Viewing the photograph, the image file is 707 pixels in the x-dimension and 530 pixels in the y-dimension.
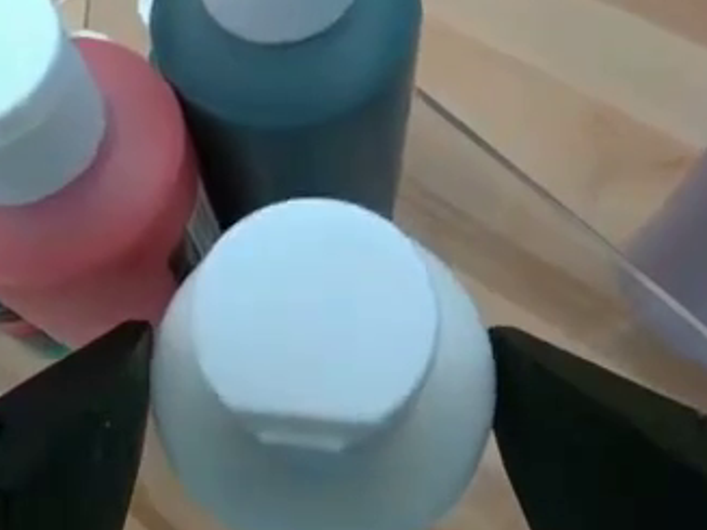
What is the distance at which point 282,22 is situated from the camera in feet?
0.37

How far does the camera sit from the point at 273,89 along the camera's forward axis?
117mm

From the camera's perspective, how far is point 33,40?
0.09 meters

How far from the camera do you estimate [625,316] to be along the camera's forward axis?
25.2 centimetres

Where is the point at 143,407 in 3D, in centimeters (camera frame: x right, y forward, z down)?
(-3.0, 9.6, 2.0)

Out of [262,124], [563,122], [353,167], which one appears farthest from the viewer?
[563,122]

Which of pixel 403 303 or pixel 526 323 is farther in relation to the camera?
pixel 526 323

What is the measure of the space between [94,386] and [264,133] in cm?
5.8

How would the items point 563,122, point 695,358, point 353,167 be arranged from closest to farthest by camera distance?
point 353,167
point 695,358
point 563,122

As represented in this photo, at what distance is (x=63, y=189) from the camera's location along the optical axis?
0.11 metres

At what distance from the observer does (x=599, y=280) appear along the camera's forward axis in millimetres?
256

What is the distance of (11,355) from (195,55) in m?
0.17

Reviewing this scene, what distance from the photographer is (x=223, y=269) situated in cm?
8.3

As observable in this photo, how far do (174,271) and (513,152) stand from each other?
6.94 inches

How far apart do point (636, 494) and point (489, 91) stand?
8.92 inches

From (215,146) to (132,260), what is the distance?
0.03m

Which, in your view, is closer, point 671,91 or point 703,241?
point 703,241

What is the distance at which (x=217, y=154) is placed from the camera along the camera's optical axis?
0.434 feet

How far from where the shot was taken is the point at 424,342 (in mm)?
80

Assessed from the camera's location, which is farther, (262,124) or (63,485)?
(262,124)

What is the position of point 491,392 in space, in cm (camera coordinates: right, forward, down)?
(1.9, 10.3, 1.8)

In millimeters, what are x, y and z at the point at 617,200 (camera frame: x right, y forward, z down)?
(93, 267, -24)

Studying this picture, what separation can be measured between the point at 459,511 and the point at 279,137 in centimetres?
15.2
